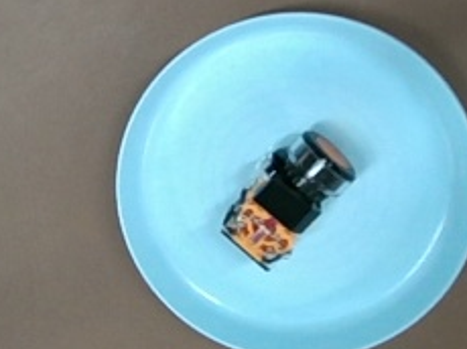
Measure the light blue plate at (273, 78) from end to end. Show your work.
Real size ≈ 18.5 cm
Edges: (173, 60), (425, 312)
Apparent size = √((425 − 173)² + (312 − 60)²) = 356 px
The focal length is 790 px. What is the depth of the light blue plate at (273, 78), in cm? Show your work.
Depth = focal length × real size / apparent size = 790 × 18.5 / 356 = 41.1 cm
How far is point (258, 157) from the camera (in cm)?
40.7
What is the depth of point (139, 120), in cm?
40.3
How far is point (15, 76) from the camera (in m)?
0.419
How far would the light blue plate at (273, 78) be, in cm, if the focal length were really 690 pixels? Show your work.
Depth = focal length × real size / apparent size = 690 × 18.5 / 356 = 35.9 cm
